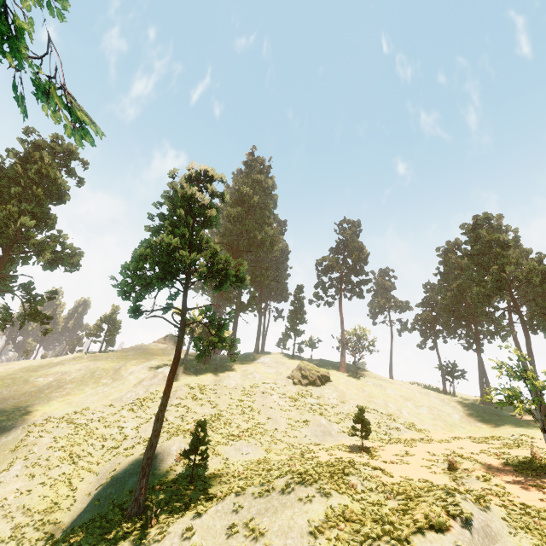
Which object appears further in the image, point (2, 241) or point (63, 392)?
point (63, 392)

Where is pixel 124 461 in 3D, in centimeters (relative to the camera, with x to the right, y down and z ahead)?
(-1157, 1469, 2122)

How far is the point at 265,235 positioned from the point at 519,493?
45.9 m

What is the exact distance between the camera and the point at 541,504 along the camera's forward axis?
12820 millimetres

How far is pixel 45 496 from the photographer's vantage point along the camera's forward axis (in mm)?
19531

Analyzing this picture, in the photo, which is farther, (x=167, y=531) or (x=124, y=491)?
(x=124, y=491)

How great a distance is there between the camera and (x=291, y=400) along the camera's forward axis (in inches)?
1297

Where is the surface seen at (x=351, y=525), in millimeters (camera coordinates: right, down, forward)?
(2980, 9624, 10422)

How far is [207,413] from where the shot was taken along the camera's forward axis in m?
29.2

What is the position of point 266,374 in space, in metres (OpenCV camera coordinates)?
(-0.96, 15.23, 40.78)

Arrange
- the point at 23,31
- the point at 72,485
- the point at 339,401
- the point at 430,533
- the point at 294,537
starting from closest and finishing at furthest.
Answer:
the point at 23,31, the point at 430,533, the point at 294,537, the point at 72,485, the point at 339,401

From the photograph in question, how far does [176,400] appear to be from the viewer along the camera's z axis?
31.8 m

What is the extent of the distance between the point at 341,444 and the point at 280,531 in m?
17.9

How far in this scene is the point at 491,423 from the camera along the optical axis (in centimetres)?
3391

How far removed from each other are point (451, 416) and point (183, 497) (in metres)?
35.2

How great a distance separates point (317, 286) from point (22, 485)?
49.1 meters

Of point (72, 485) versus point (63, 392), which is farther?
point (63, 392)

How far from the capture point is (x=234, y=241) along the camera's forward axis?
200ft

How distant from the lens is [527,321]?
137 feet

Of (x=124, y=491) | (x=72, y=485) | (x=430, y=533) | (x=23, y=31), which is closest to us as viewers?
(x=23, y=31)

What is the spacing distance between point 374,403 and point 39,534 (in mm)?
33681

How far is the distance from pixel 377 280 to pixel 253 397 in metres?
55.7

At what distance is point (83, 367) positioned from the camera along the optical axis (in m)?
43.9
